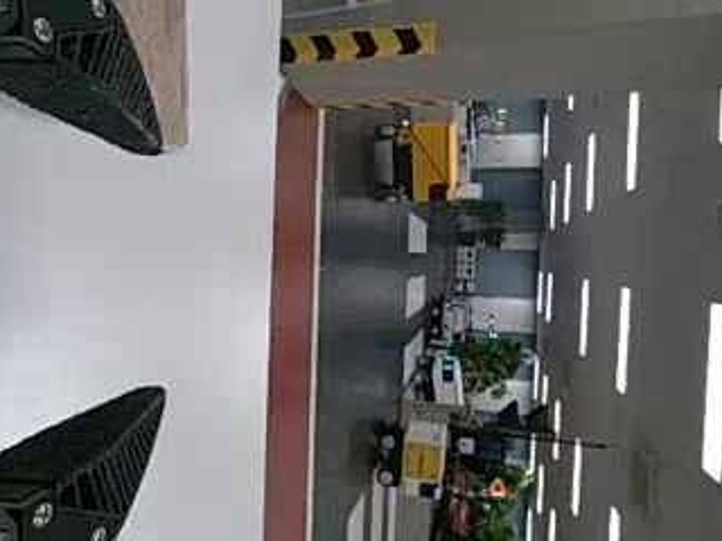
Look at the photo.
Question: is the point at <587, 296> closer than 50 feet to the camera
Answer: Yes.

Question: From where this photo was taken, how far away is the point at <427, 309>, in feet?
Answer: About 28.9 feet.

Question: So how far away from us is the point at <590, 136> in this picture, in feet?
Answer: About 27.2 feet.

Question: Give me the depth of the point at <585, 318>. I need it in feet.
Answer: About 26.2 feet.

